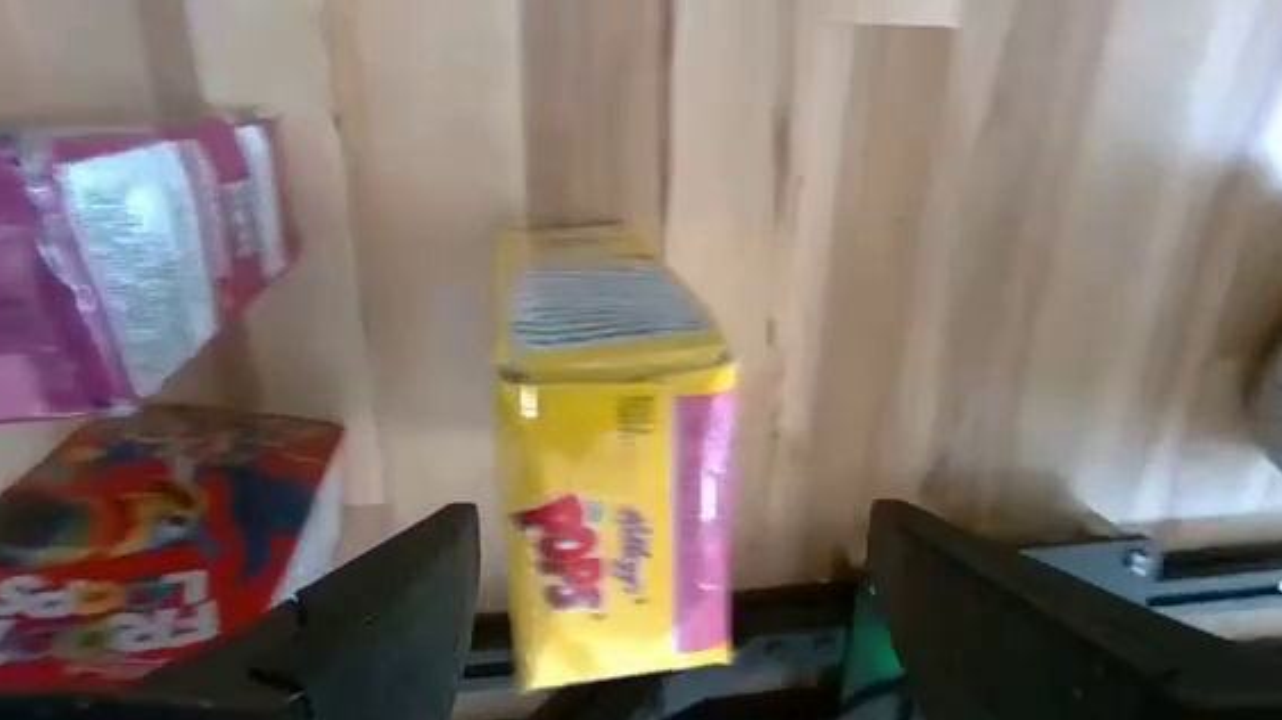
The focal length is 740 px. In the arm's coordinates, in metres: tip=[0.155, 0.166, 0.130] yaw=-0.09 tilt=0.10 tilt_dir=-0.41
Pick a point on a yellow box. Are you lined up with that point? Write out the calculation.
Yellow box: at (604, 450)
Where the gripper would land: (661, 470)
Offset right in the picture: about -0.010 m
Offset up in the picture: about 0.004 m
Picture right, in the arm's axes = (cos(yaw), sin(yaw)) = (cos(-0.09), sin(-0.09)) = (0.996, -0.090)
Picture up, in the arm's axes = (-sin(yaw), cos(yaw)) = (0.090, 0.996)
Move = offset right * picture right + offset up * picture up = -0.010 * (0.996, -0.090) + 0.004 * (0.090, 0.996) = (-0.010, 0.005) m
Goal = tip + move = (0.155, 0.166) + (-0.010, 0.005) = (0.145, 0.171) m
Distance to move = sqrt((-0.010)^2 + 0.005^2) = 0.011 m
Lined up (within 0.02 m)? 0.011 < 0.02, so yes
